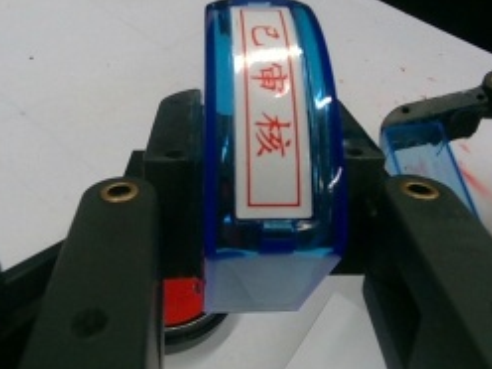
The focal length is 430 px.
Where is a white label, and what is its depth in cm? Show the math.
Position in the image: (268, 92)
Opposite edges: (234, 113), (305, 110)
Span in pixels = √((305 − 234)² + (113 − 110)²) = 71 px
Actual span ≈ 1.3 cm
Depth = focal length × actual span / span in pixels = 430 × 1.3 / 71 = 7.9 cm
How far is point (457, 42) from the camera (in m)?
0.451
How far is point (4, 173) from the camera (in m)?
0.215
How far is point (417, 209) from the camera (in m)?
0.072
